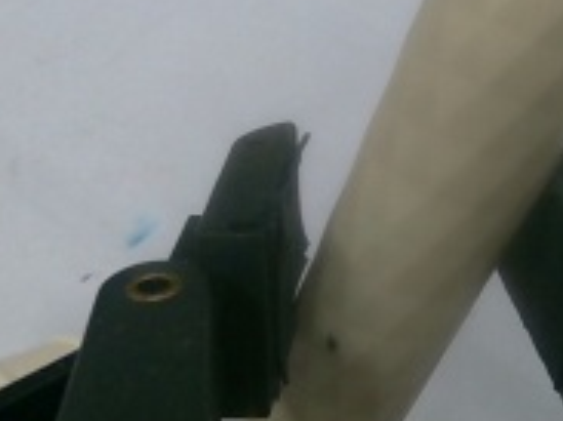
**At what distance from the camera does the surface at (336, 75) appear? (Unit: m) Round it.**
0.27 m.

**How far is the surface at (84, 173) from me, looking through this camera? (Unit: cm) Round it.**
The surface at (84, 173) sits about 26 cm away.

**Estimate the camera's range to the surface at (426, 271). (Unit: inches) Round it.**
3 in from the camera.

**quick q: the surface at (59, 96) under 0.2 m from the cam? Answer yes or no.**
No

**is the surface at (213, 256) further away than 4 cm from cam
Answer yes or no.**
Yes

